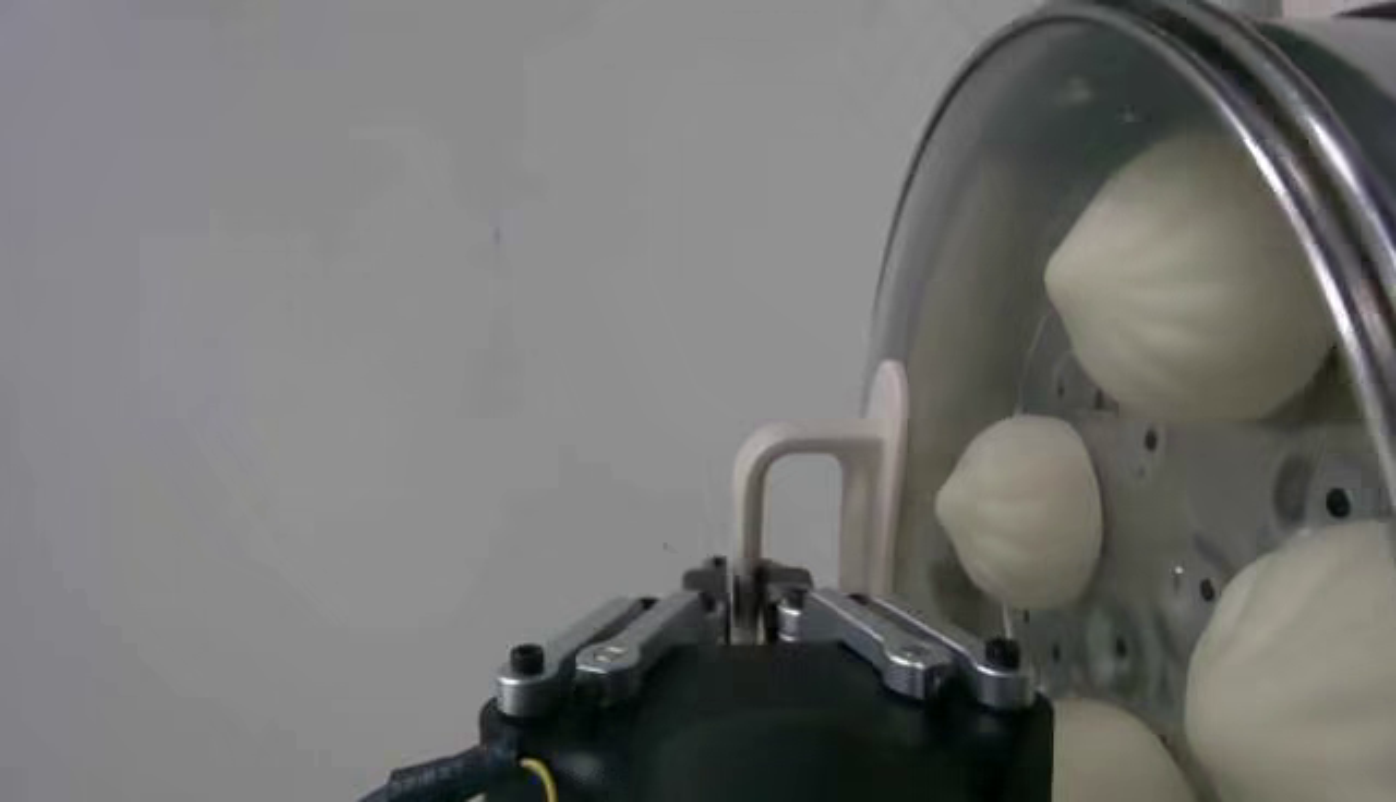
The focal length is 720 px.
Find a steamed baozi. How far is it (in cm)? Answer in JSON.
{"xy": [1189, 271], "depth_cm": 16.4}
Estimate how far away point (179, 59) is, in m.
0.52
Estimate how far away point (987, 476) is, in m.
0.28
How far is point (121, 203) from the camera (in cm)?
53.2
